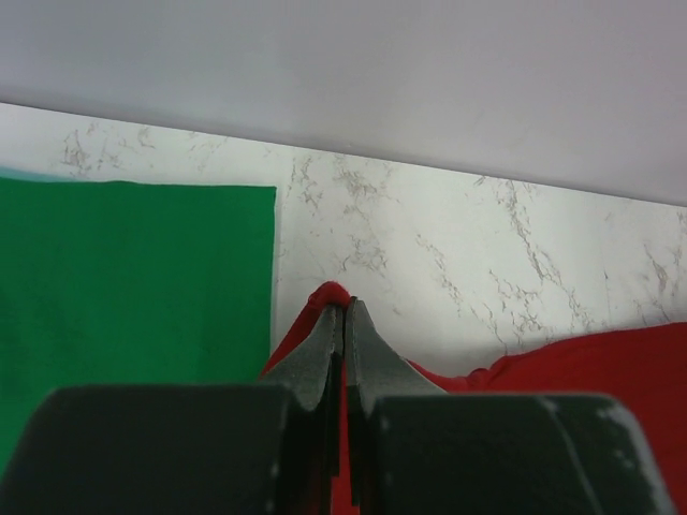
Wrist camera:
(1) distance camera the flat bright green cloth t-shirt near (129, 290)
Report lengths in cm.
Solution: That's 28.3 cm.
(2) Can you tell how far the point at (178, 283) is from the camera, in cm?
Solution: 29.2 cm or so.
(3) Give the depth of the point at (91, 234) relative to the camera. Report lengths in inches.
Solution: 11.3 in from the camera.
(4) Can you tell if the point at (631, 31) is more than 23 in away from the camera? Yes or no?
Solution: no
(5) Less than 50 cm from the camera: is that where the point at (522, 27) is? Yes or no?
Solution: yes
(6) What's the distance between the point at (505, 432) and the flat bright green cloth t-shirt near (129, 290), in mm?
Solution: Approximately 299 mm.
